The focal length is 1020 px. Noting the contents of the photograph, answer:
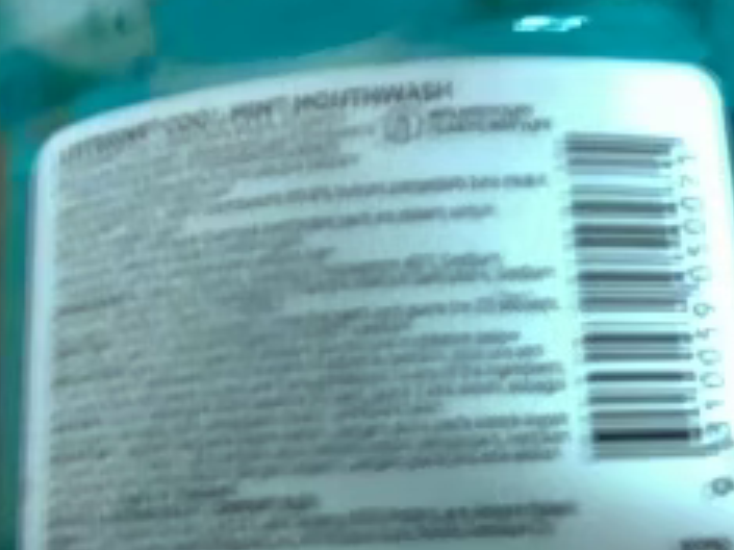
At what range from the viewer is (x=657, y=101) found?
0.266 feet

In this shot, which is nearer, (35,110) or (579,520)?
(579,520)

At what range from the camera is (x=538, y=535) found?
0.071 metres

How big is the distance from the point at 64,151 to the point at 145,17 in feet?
0.044

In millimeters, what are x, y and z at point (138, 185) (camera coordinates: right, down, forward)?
(-18, -7, 84)

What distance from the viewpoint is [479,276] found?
0.251 feet

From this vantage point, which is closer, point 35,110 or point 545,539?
point 545,539

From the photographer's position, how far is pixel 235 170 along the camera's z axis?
8.2 centimetres

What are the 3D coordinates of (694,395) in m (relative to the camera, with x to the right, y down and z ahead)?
(0.025, 0.009, 0.074)

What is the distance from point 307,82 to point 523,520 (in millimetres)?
38

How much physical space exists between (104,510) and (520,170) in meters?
0.041

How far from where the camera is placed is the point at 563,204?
3.08 inches

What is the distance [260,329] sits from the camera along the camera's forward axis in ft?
0.253

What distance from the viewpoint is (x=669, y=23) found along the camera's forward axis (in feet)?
0.275

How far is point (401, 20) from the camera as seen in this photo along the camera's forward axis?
84mm

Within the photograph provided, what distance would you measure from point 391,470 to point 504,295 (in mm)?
16

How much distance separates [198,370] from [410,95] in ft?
0.089

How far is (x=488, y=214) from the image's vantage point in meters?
0.078

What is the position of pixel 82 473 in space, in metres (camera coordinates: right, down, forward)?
(-0.022, 0.015, 0.077)
